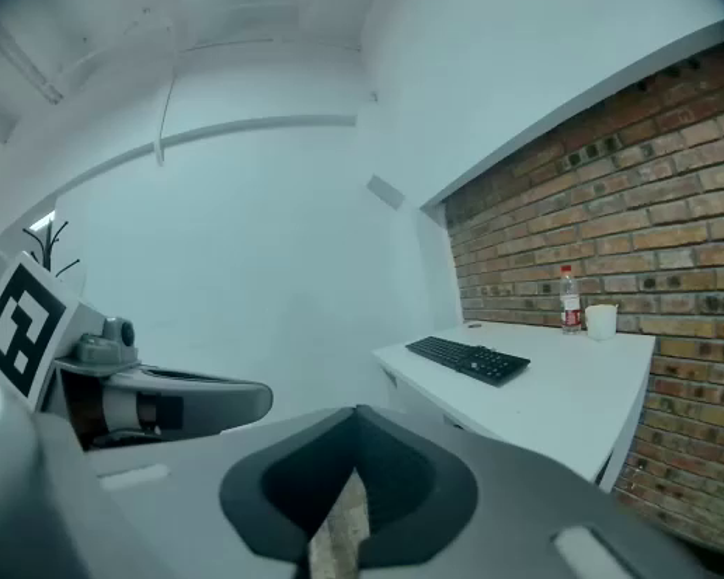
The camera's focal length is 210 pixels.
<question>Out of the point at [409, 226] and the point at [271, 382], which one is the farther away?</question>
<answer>the point at [409, 226]</answer>
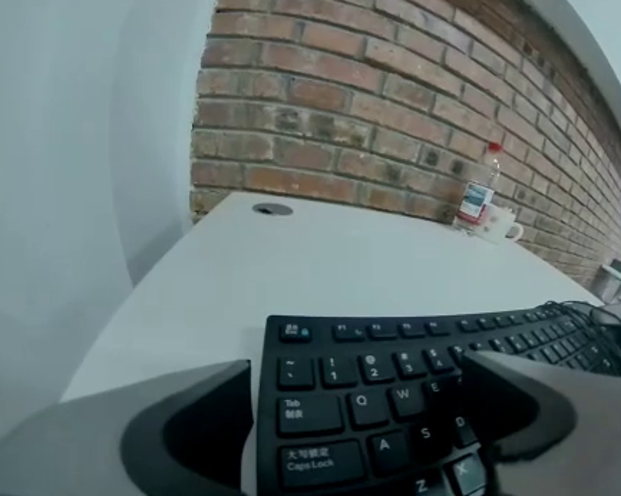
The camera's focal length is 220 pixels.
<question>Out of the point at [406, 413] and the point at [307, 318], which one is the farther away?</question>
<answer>the point at [307, 318]</answer>
